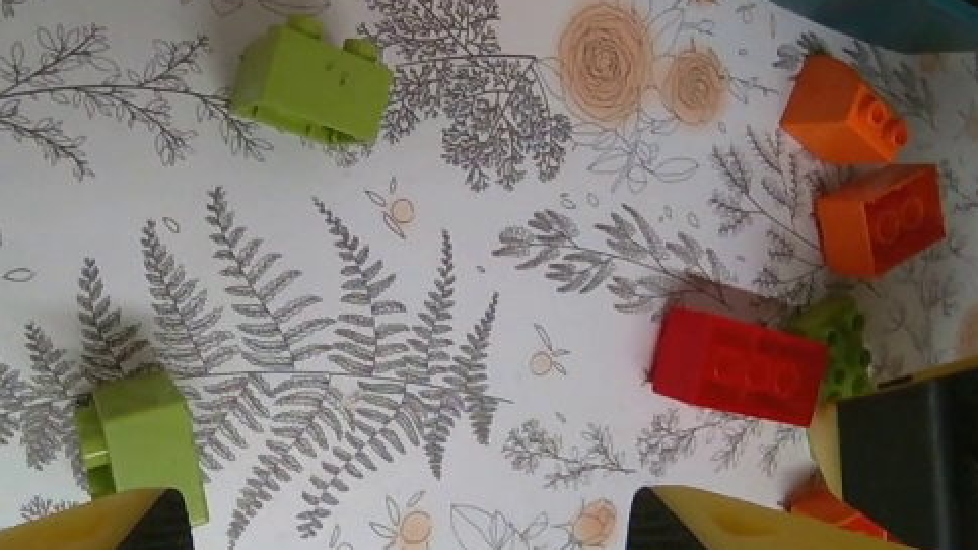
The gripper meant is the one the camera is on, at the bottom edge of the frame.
- fingertips to the green cube along approach axis (cm): 7.2
- the green cube offset left or right of the gripper (cm; positive means right): -6.0
